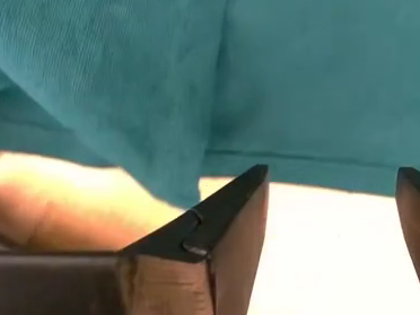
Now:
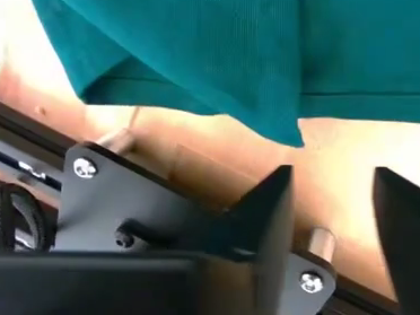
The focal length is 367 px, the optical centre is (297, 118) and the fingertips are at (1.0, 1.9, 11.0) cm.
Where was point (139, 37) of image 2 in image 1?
[25, 57]
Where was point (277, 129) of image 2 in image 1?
[174, 186]
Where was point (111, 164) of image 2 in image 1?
out of view
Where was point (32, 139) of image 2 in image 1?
out of view
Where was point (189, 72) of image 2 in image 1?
[80, 109]
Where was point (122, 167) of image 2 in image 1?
out of view
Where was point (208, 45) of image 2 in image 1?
[109, 82]
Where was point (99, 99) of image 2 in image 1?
out of view
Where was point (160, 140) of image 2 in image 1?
[23, 198]
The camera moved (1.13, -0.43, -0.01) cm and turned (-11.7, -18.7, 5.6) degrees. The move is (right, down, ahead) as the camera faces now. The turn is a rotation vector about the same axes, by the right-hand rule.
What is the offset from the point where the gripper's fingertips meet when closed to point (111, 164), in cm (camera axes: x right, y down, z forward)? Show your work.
Same point in image 1: out of view, so can't triangulate
Depth by eye ≈ 15.2 cm
Right of the camera = (x − centre x) × depth ÷ focal length = (111 − 297) × 15.2 ÷ 367 = -7.7 cm
Down from the camera = (y − centre y) × depth ÷ focal length = (164 − 118) × 15.2 ÷ 367 = 1.9 cm
From the fingertips = (right, down, depth) − fingertips = (-7.7, 1.9, 15.2) − (1.0, 1.9, 11.0) = (-8.7, 0.0, 4.2) cm
Is that point where the fingertips would close? no
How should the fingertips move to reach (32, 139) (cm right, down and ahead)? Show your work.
Same point in image 1: out of view, so can't triangulate
Depth by eye ≈ 17.6 cm
Right of the camera ≈ -12.9 cm
Down from the camera ≈ 1.0 cm
From the fingertips = (right, down, depth) − fingertips = (-12.9, 1.0, 17.6) − (1.0, 1.9, 11.0) = (-13.9, -0.9, 6.6) cm
Is that point where the fingertips would close? no
